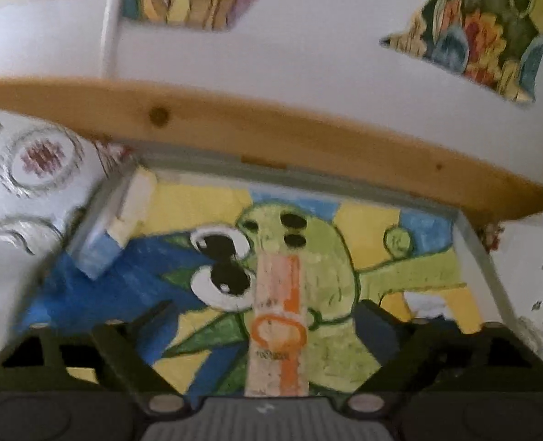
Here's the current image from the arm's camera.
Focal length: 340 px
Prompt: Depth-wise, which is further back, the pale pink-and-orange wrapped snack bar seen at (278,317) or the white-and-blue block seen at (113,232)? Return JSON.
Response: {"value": "white-and-blue block"}

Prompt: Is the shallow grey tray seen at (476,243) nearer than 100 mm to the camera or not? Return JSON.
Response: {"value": false}

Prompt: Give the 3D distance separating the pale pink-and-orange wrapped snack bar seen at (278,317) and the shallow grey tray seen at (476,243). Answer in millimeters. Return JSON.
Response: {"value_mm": 228}

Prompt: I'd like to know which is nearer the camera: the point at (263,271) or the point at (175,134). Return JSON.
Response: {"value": "point at (263,271)"}

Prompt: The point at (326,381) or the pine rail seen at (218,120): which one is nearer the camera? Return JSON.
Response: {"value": "point at (326,381)"}

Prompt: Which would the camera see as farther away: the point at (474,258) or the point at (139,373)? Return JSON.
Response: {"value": "point at (474,258)"}

